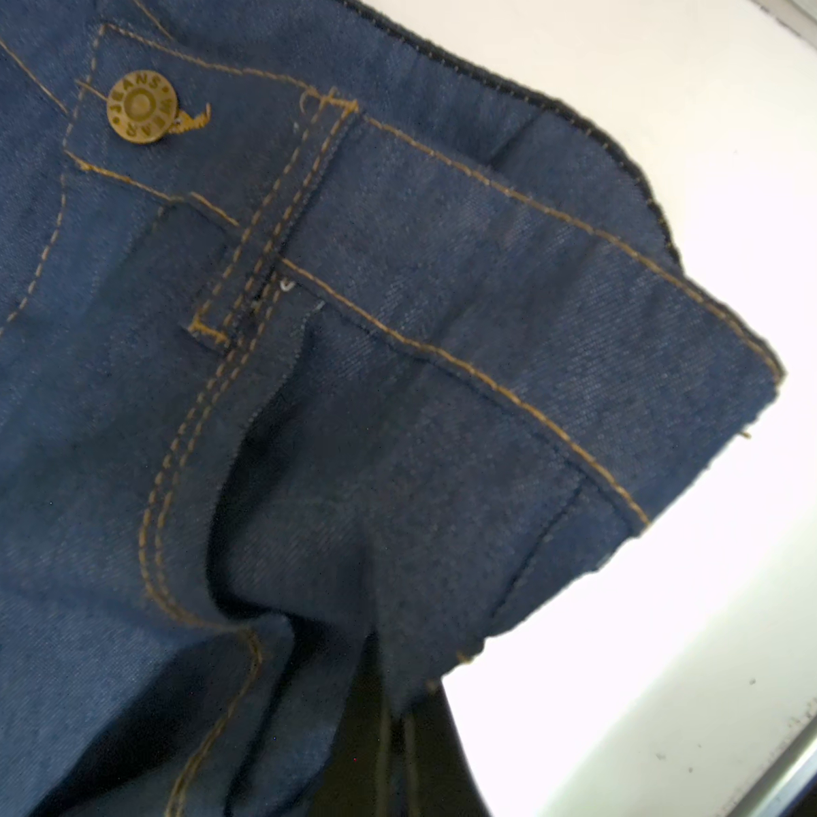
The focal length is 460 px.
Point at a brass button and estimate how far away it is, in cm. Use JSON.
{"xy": [141, 100], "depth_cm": 12.9}
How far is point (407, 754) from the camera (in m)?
0.060
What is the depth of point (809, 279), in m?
0.138
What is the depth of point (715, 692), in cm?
14.7
